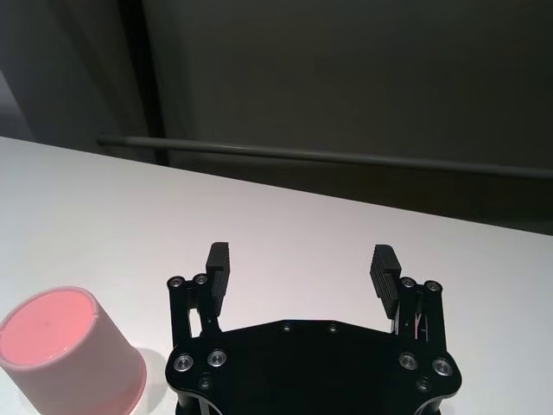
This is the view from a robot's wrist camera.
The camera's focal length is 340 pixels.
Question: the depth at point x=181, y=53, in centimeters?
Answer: 81.2

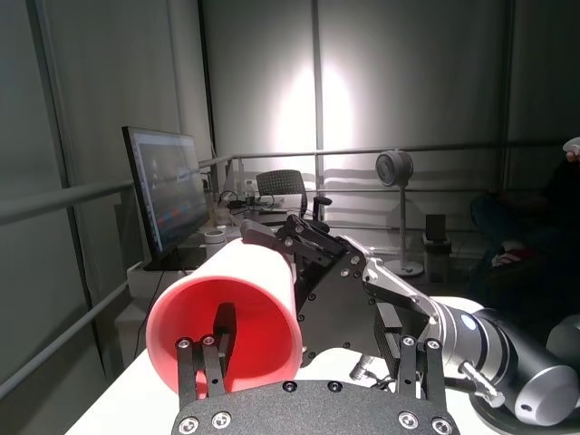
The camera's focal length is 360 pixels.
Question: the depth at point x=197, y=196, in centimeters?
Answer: 142.9

